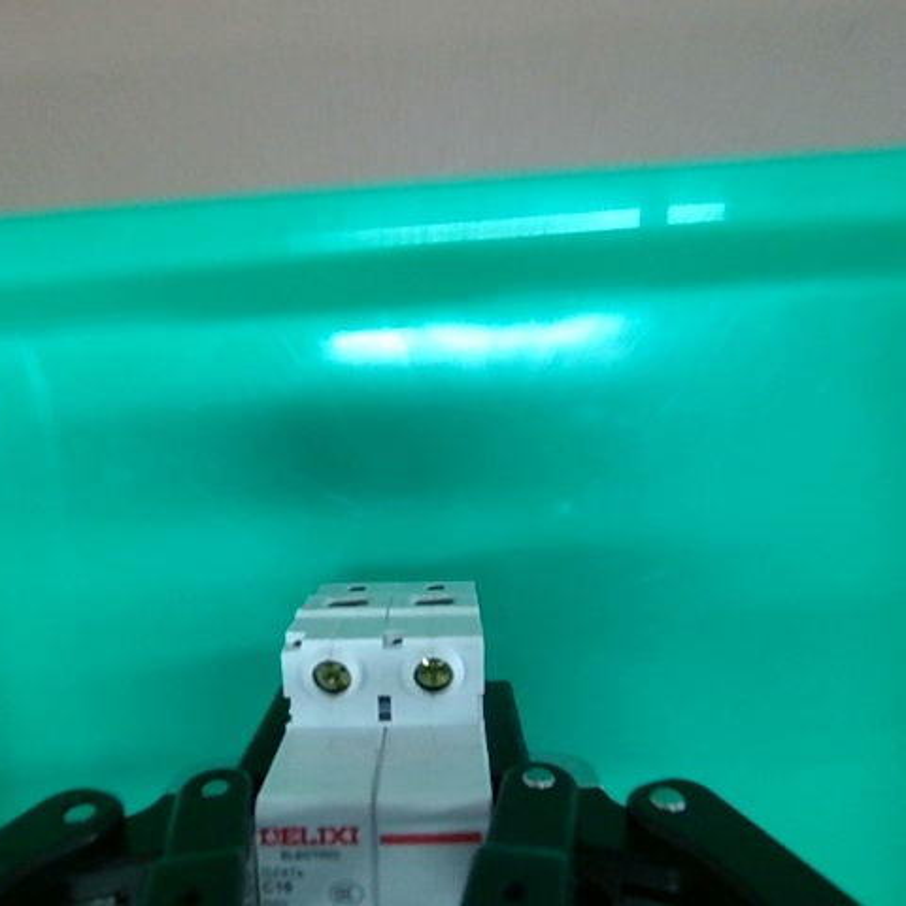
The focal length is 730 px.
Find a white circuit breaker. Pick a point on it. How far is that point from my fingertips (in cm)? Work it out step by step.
Where the fingertips would meet: at (394, 721), depth: about 16.4 cm
White circuit breaker: at (376, 791), depth: about 11.7 cm
Forward = object depth - fingertip depth = 11.7 - 16.4 = -4.7 cm
Right of the fingertips: about 0.0 cm
Down from the fingertips: about -0.6 cm
Total distance = sqrt(forward^2 + right^2 + down^2) = sqrt((-4.7)^2 + 0.0^2 + (-0.6)^2) = 4.7 cm
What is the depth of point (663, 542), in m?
0.201
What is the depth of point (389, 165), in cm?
19.1
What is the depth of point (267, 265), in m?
0.171
